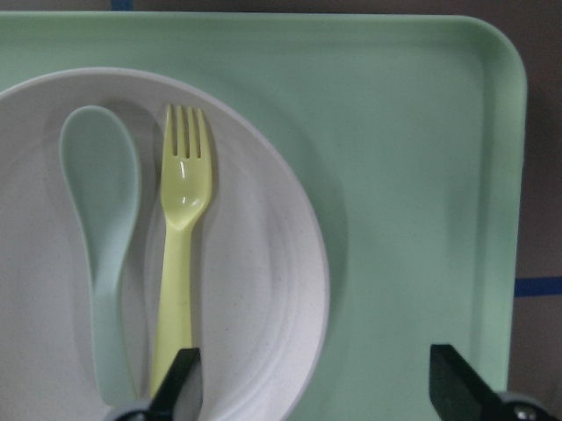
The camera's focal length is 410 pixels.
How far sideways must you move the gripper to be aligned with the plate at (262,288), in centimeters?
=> Roughly 2.3 cm to the left for the plate at (262,288).
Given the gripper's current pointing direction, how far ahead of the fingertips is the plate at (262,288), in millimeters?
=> It's 49 mm.
